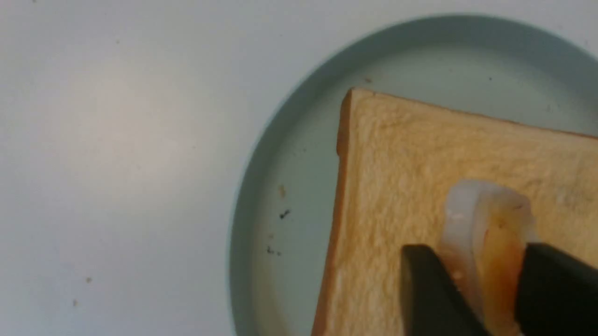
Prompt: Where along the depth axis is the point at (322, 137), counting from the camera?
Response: 17.9 centimeters

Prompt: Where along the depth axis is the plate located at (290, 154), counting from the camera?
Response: 17.6 centimeters

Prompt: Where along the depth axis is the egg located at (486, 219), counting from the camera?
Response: 13.2 centimeters

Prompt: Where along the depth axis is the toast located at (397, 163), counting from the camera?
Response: 14.3 centimeters

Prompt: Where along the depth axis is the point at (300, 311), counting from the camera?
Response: 17.1 centimeters

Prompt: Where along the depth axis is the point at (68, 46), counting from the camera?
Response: 19.5 centimeters

